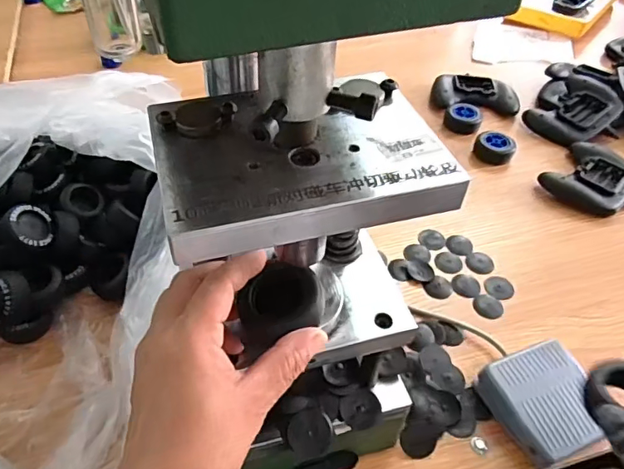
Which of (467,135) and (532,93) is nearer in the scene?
(467,135)

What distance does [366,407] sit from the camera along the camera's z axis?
1.241ft

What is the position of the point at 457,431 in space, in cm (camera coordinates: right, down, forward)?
(12.3, 16.7, 45.9)

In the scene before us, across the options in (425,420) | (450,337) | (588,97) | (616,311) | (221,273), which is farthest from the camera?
(588,97)

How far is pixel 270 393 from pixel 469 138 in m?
0.606

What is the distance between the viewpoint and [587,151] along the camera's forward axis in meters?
0.740

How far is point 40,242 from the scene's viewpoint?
475 millimetres

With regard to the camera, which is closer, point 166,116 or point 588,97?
point 166,116

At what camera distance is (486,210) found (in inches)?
26.27

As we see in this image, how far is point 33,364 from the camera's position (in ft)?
1.529

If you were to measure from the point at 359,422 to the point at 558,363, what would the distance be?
21.4 cm

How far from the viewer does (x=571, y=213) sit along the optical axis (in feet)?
2.229

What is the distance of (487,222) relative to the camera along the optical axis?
0.652 metres

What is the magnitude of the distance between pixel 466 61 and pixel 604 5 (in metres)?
0.390

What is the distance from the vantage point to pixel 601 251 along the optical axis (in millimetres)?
648

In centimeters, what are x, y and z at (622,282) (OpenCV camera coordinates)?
(35.6, 5.3, 62.2)

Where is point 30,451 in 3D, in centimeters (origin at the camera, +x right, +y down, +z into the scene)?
(-22.8, 17.4, 40.2)

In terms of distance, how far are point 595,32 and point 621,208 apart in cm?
54.8

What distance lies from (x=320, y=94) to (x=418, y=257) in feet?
1.300

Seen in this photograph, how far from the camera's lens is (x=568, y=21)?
1.018 metres

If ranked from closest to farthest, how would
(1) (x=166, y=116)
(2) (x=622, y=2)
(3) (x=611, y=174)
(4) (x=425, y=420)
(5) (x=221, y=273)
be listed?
(1) (x=166, y=116) → (5) (x=221, y=273) → (4) (x=425, y=420) → (3) (x=611, y=174) → (2) (x=622, y=2)

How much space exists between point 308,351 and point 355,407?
0.404 ft

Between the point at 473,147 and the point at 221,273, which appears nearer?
the point at 221,273
